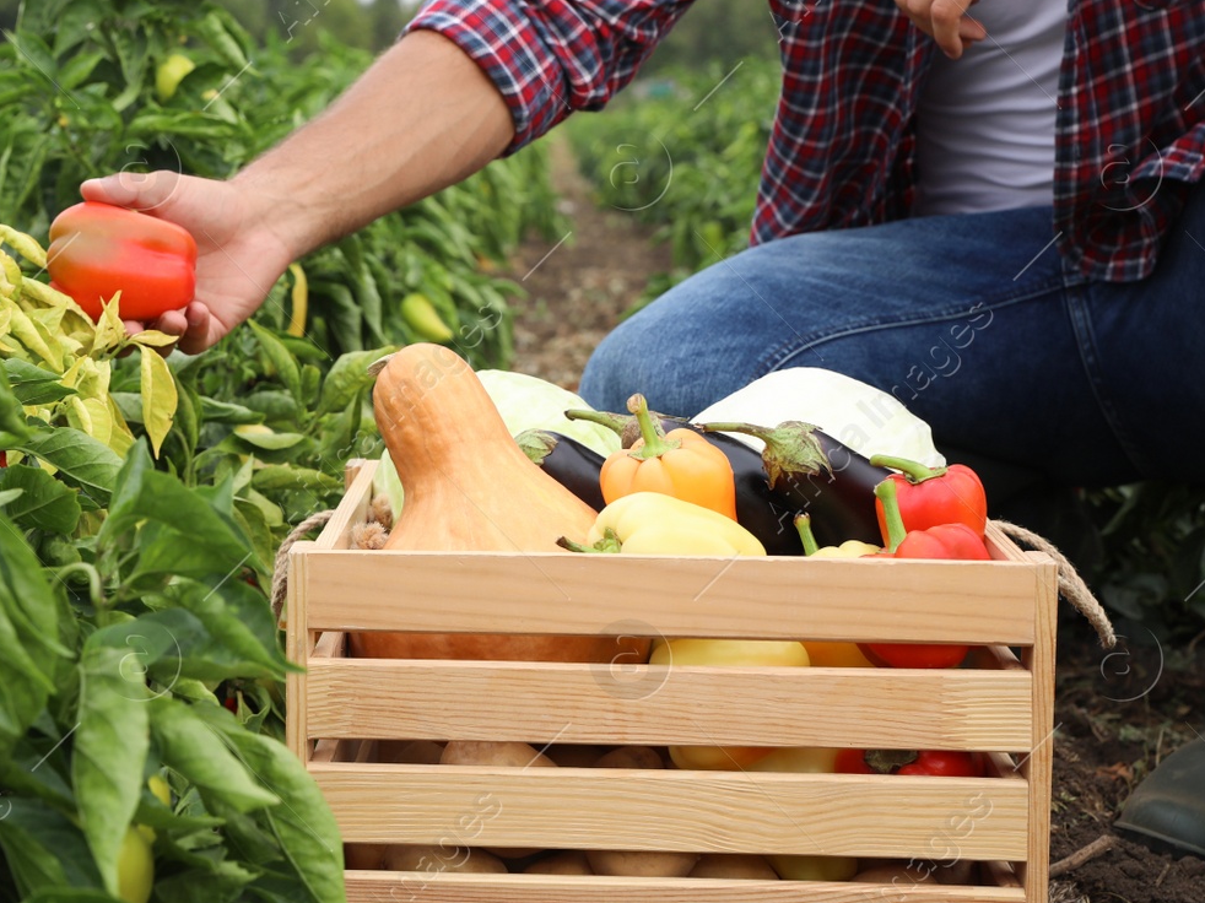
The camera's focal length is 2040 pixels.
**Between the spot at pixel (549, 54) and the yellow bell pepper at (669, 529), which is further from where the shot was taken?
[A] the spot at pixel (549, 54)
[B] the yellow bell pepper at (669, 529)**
[A]

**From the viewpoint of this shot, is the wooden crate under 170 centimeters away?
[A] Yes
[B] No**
[A]

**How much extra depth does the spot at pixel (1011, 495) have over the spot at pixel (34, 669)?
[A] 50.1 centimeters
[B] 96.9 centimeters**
[B]

